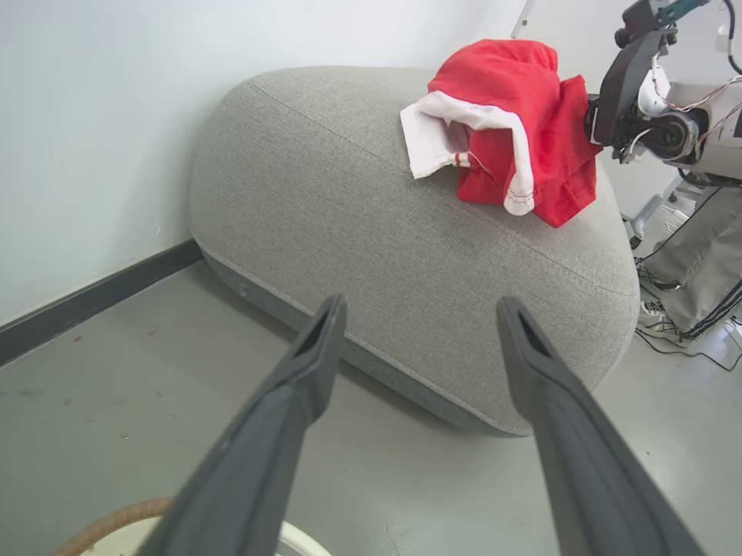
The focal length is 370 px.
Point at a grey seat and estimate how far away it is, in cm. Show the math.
Pixel: (318, 222)
Endpoints: (213, 114), (622, 353)
Apparent size = √((622 − 213)² + (353 − 114)²) = 474 px
Physical size ≈ 55.1 cm
Depth = focal length × physical size / apparent size = 370 × 55.1 / 474 = 43.0 cm
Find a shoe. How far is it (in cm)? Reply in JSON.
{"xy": [655, 325], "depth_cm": 110.8}
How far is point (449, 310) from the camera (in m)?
0.42
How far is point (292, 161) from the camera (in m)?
0.40
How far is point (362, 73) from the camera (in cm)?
53.9
